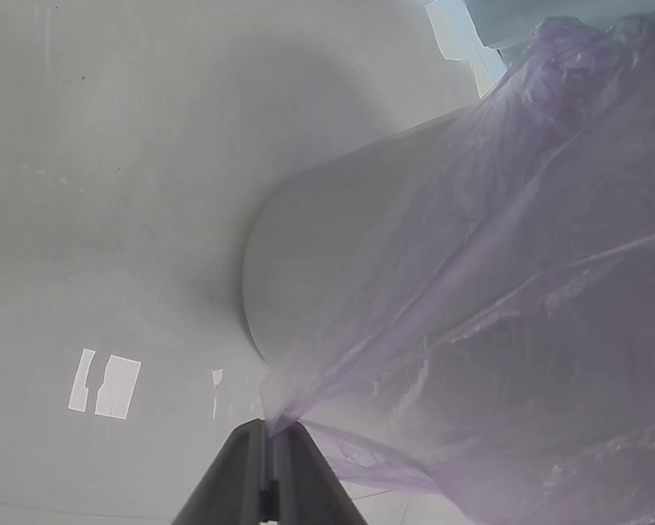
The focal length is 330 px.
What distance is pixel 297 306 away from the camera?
7.37 inches

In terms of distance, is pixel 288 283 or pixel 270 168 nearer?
pixel 288 283

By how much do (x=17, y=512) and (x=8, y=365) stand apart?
94mm

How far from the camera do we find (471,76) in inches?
21.72

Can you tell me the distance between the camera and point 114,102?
0.161 metres

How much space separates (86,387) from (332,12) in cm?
39.2

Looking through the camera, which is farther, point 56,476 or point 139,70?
point 139,70

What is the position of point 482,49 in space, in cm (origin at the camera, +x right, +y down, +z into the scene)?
(33.3, -42.4, 59.4)

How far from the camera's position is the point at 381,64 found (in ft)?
1.157

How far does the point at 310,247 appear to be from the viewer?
0.588 feet

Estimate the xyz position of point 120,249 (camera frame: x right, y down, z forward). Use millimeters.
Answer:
(-118, -7, 167)

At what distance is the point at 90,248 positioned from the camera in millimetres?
154

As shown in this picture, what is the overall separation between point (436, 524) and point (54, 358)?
0.611 m

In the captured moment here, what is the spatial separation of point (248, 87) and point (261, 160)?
0.059m

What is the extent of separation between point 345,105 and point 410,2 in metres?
0.282

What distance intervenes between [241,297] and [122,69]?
17.2 cm

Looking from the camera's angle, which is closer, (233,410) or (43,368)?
(43,368)

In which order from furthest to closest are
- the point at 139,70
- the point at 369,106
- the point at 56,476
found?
1. the point at 369,106
2. the point at 139,70
3. the point at 56,476

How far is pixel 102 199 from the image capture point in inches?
6.27

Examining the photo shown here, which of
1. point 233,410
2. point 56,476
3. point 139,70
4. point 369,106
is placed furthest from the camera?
point 369,106

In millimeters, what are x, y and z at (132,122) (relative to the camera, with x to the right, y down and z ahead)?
(-116, -87, 170)

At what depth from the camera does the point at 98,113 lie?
15.5cm

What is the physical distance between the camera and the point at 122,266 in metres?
0.167
